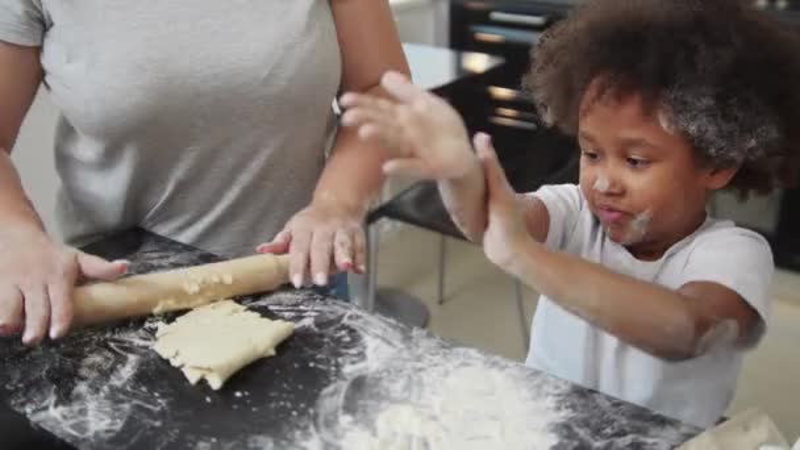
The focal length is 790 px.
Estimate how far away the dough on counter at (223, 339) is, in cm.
82.9
